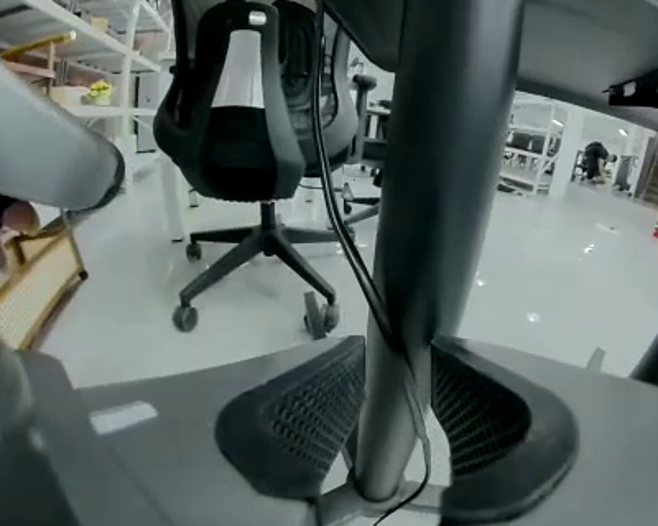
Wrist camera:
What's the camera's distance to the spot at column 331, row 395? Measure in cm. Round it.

9cm

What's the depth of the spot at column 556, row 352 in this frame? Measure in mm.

491mm

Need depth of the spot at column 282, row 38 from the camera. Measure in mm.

402mm

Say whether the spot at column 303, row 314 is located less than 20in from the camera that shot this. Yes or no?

No

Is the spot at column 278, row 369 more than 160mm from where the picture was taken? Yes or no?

No

